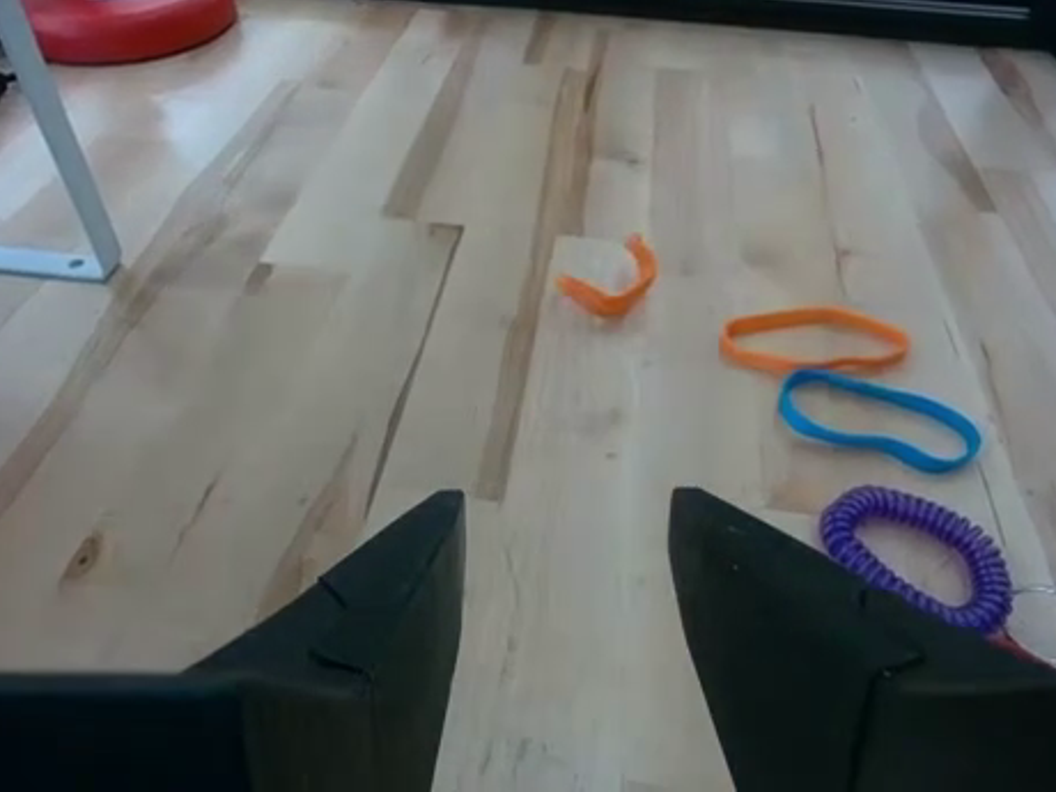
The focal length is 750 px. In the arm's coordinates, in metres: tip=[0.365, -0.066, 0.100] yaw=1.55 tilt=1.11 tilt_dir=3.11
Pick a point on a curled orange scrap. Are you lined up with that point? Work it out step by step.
Curled orange scrap: at (611, 304)
Where the gripper would land if it went straight down: (530, 767)
Gap right in the image ≈ 0.038 m
Gap up in the image ≈ 0.185 m
Image right, in the arm's axes = (cos(yaw), sin(yaw)) = (cos(1.55), sin(1.55)) = (0.021, 1.000)
Image up, in the arm's axes = (-sin(yaw), cos(yaw)) = (-1.000, 0.021)
Move = gap right · image right + gap up · image up = 0.038 · (0.021, 1.000) + 0.185 · (-1.000, 0.021) = (-0.184, 0.042) m
Goal = tip + move = (0.365, -0.066) + (-0.184, 0.042) = (0.181, -0.024) m
Distance to move = √((-0.184)² + 0.042²) = 0.189 m
Lined up (within 0.02 m)? 0.189 ≥ 0.02, so no
